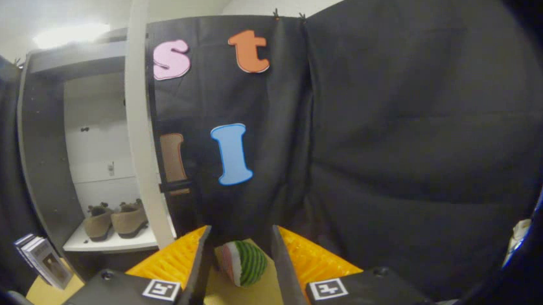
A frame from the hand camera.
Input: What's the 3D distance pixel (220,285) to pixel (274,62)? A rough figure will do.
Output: Approximately 109 centimeters
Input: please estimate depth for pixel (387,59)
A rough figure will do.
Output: Approximately 59 centimeters
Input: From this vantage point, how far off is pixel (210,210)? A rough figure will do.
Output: Approximately 92 centimeters
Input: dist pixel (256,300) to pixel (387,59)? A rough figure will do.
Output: Approximately 104 centimeters
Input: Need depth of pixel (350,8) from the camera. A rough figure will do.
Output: Approximately 65 centimeters
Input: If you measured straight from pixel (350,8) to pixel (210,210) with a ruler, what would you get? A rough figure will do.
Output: Approximately 121 centimeters
